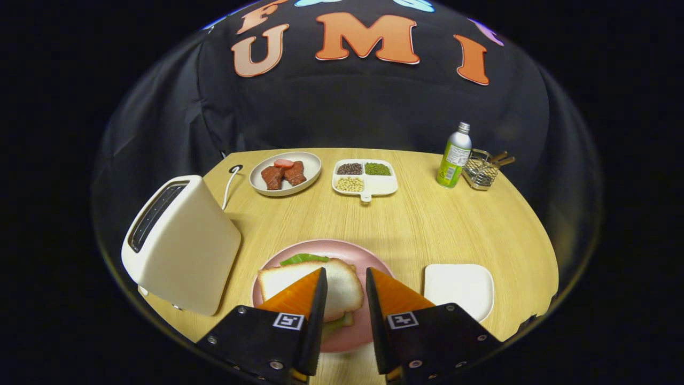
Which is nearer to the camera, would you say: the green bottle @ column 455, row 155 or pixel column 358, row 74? the green bottle @ column 455, row 155
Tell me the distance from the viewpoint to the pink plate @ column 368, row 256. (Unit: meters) ~0.245 m
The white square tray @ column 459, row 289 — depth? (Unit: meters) ~0.198 m
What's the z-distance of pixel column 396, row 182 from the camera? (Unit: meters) ~0.419 m
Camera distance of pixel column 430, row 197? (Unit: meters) ~0.393 m
